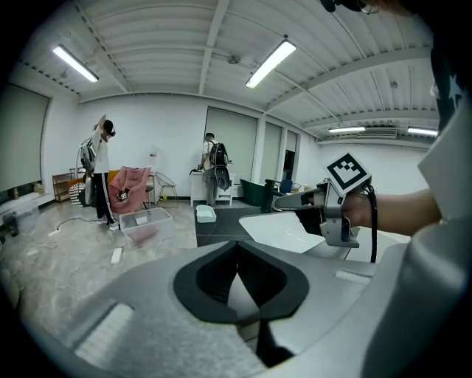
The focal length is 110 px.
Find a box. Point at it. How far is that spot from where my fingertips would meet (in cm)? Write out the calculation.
Where the fingertips would meet: pixel (243, 239), depth: about 11.0 cm
Box: pixel (206, 213), depth: about 44.9 cm
Forward = object depth - fingertip depth = 44.9 - 11.0 = 33.9 cm
Right of the fingertips: about -12.8 cm
Down from the fingertips: about 5.2 cm
Distance = sqrt(forward^2 + right^2 + down^2) = sqrt(33.9^2 + (-12.8)^2 + 5.2^2) = 36.6 cm
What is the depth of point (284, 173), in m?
4.167
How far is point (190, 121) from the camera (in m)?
2.478
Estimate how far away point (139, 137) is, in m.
2.058
